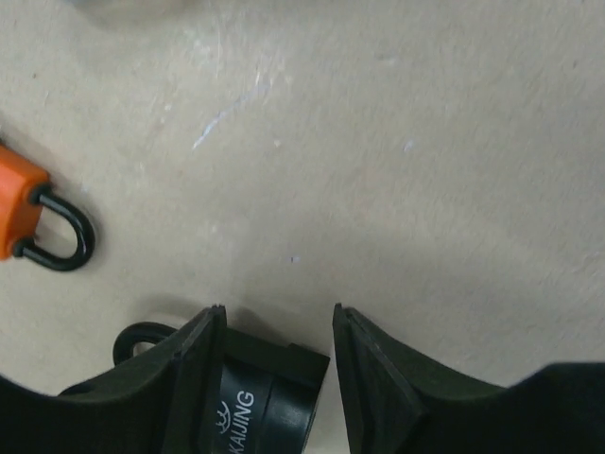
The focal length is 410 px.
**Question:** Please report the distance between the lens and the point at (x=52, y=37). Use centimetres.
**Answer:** around 15.1 cm

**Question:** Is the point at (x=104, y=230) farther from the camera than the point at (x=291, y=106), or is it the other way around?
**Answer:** the point at (x=104, y=230)

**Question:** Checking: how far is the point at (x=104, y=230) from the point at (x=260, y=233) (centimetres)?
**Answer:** around 6.8 cm

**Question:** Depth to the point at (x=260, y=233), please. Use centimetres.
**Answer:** around 15.6 cm

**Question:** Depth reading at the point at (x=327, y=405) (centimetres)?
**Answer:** around 17.0 cm

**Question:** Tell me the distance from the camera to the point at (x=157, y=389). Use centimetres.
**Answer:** around 6.8 cm

